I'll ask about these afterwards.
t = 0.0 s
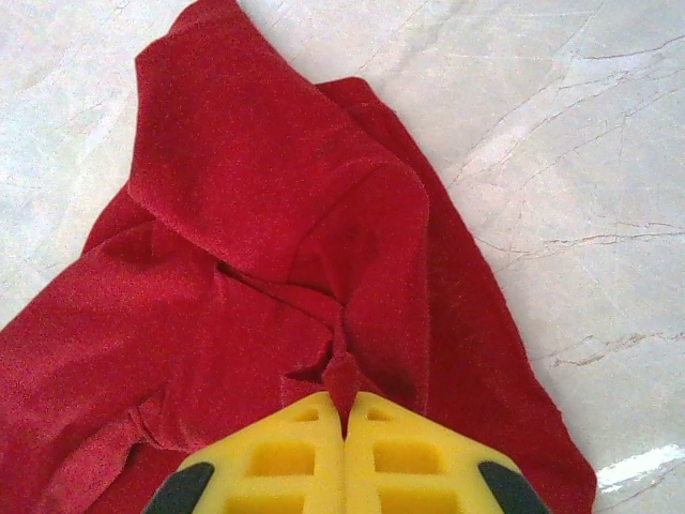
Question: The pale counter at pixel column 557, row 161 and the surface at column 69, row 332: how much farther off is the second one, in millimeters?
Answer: 55 millimeters

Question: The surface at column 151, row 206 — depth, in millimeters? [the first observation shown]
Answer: 209 millimeters

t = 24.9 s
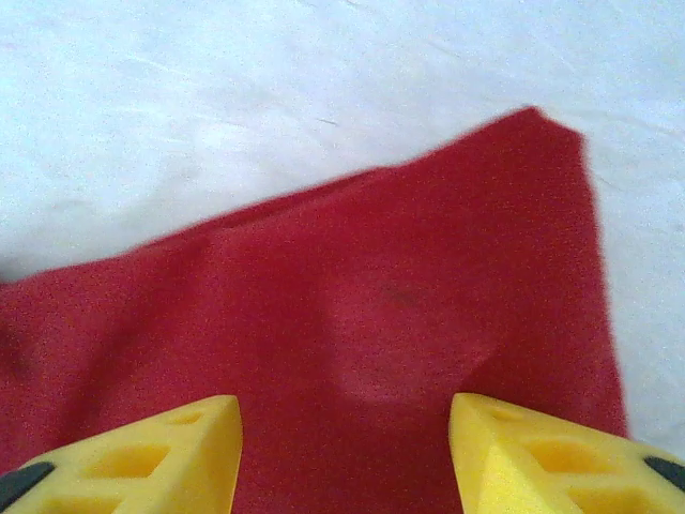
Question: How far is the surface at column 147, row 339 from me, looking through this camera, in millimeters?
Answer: 149 millimeters

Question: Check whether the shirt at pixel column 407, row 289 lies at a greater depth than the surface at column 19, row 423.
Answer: no

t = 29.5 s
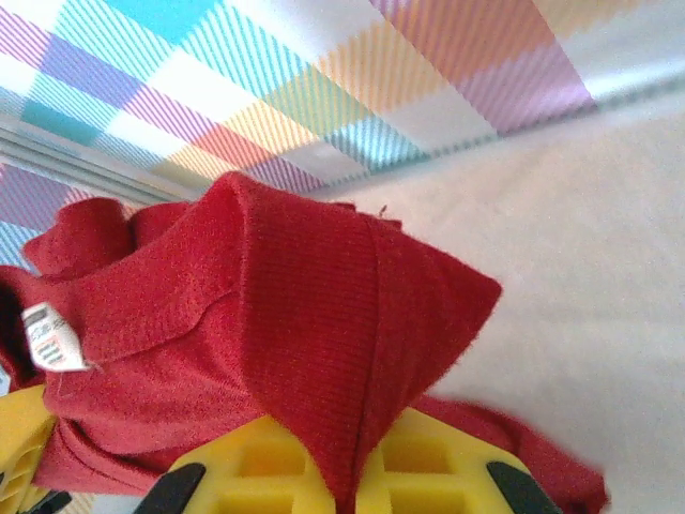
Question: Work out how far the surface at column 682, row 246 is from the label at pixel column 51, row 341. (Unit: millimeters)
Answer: 350 millimeters

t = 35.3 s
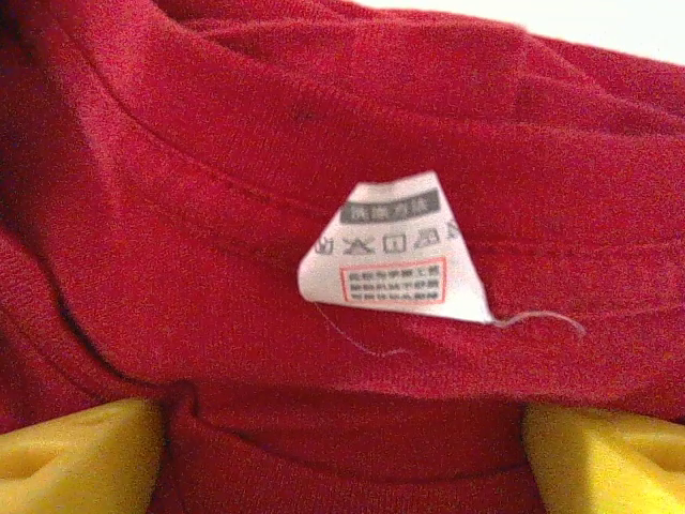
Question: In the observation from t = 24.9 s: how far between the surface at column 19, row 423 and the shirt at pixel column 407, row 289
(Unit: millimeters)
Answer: 154 millimeters

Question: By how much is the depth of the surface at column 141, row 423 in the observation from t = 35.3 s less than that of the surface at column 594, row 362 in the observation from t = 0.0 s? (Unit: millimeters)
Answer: 103 millimeters

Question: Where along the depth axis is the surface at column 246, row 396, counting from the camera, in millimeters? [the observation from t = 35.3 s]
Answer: 92 millimeters

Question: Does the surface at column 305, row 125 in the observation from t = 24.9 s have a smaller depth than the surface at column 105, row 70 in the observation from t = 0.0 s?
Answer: yes

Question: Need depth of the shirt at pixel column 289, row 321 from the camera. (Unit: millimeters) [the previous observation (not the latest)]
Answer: 62 millimeters

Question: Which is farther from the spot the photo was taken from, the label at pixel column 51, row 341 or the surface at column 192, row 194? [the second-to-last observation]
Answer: the surface at column 192, row 194

